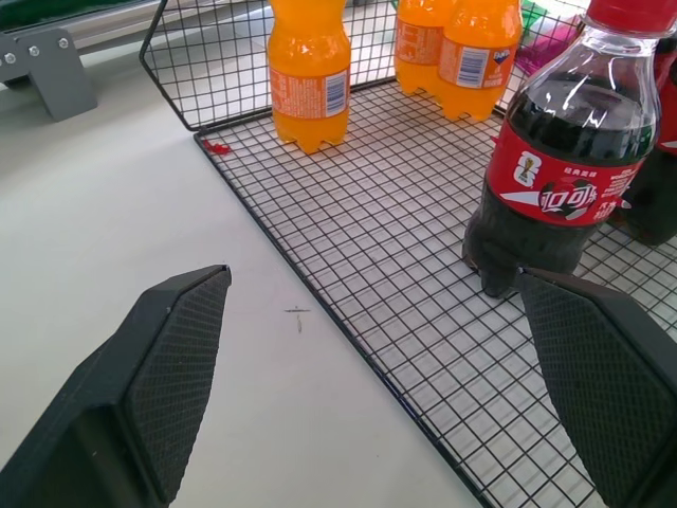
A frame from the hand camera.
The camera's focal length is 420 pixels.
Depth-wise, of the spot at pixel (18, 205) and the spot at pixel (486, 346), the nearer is the spot at pixel (486, 346).
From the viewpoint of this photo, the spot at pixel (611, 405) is 2.7 inches away.
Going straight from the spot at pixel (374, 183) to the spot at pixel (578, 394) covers 10.0 inches.
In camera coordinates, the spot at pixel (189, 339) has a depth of 3.0 inches.
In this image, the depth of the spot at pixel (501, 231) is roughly 8.4 inches.
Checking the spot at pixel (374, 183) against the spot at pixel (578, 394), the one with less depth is the spot at pixel (578, 394).
